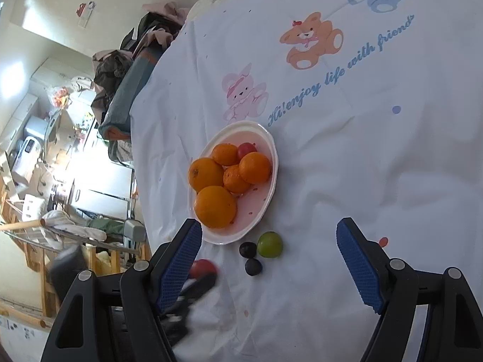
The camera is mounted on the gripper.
Confirm or deny: the green fruit at pixel (270,244) is wider than 0.02 m. (Y/N)

Y.

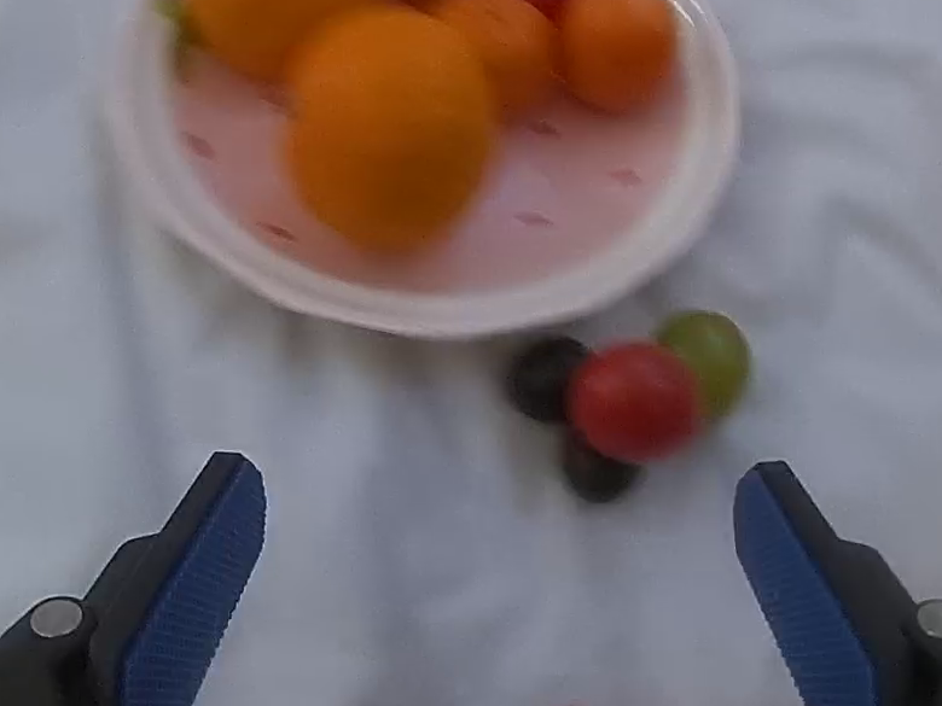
Confirm or deny: the red fruit at pixel (629,395) is wider than 0.02 m. (Y/N)

Y.

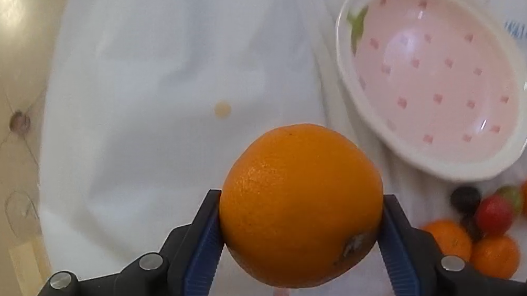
Confirm or deny: the large orange at pixel (303,195) is wider than 0.033 m. (Y/N)

Y.

